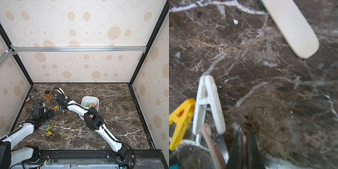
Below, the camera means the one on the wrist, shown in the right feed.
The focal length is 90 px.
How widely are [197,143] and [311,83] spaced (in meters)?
0.138

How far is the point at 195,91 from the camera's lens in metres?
0.109

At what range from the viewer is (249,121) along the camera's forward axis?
4.01 inches

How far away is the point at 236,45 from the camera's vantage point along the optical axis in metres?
0.108

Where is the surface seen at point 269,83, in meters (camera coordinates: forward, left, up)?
(0.102, -0.017, 0.002)

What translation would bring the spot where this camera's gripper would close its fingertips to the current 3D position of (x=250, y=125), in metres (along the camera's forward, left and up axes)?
(0.007, -0.006, 0.010)

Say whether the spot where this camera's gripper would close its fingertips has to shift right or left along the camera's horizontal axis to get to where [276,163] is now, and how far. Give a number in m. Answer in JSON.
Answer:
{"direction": "right", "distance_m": 0.031}

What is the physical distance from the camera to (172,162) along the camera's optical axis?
0.350 ft

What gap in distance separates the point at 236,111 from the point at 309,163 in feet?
0.271

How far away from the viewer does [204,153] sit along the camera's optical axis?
4.11 inches

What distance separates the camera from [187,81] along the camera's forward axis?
11.1 cm

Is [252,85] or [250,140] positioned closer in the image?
[250,140]

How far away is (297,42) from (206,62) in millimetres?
103

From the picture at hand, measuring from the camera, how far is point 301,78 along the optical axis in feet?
0.328

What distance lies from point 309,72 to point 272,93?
0.040m

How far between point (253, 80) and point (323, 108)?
0.233 feet

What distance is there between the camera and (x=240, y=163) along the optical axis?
0.200ft

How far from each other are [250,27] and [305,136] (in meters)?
0.121

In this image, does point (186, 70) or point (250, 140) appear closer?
point (250, 140)

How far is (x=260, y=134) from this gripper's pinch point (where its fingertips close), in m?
0.017

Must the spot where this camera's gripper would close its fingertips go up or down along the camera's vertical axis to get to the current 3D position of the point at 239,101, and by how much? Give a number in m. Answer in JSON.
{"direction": "up", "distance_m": 0.033}

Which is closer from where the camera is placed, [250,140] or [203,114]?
[250,140]

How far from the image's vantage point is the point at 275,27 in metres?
0.105

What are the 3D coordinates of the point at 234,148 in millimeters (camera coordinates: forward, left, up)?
(72, 15, -46)

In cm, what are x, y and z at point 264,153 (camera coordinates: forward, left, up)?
(9.9, -1.0, -6.6)
